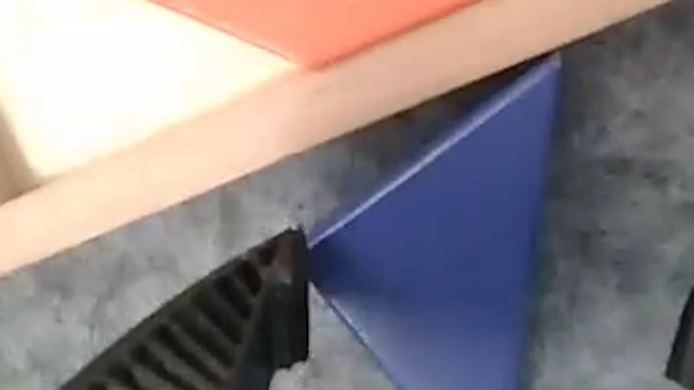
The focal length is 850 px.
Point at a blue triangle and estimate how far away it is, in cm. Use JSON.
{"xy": [424, 266], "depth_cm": 11.4}
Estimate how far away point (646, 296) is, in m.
0.123
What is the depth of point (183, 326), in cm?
10.3
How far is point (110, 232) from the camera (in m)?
0.134
